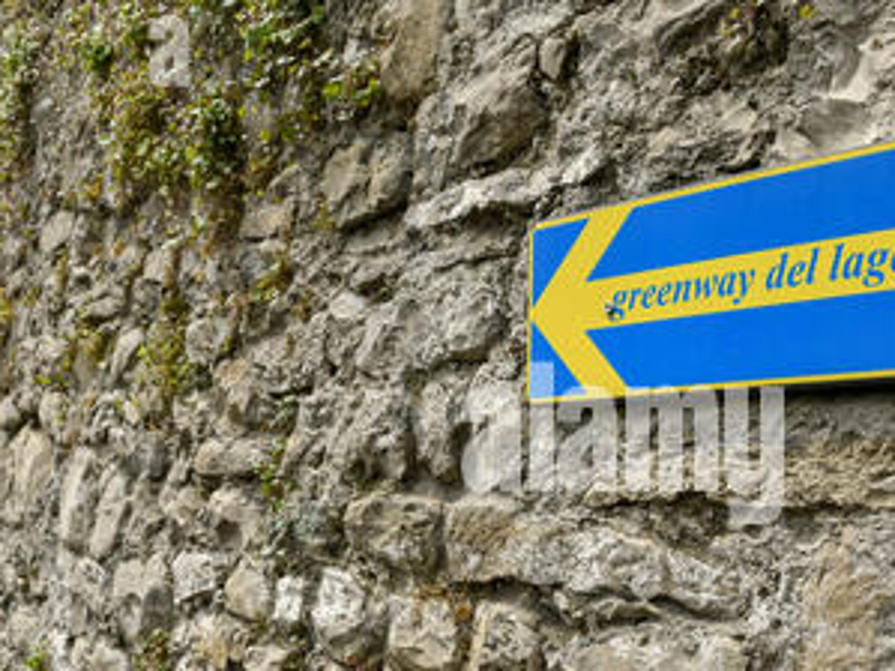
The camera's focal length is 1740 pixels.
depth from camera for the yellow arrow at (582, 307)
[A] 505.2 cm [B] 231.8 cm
[B] 231.8 cm
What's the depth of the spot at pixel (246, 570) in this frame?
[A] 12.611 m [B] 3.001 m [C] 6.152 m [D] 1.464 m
[B] 3.001 m
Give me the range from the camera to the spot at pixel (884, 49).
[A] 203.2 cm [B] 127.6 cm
[A] 203.2 cm
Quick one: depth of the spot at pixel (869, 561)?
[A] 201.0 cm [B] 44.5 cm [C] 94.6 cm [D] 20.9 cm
[A] 201.0 cm
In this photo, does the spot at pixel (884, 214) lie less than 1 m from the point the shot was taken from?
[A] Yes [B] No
[B] No
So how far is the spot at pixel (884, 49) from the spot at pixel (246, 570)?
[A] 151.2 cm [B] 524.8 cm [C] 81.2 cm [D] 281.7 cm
[A] 151.2 cm
